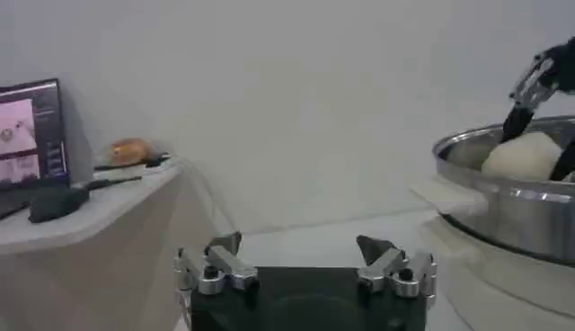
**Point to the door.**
Not visible.

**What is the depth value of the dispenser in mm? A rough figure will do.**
Not visible.

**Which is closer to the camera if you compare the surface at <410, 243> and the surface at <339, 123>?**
The surface at <410, 243>.

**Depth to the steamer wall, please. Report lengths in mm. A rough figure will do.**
274 millimeters.

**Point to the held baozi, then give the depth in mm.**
<526, 156>, 329 millimeters

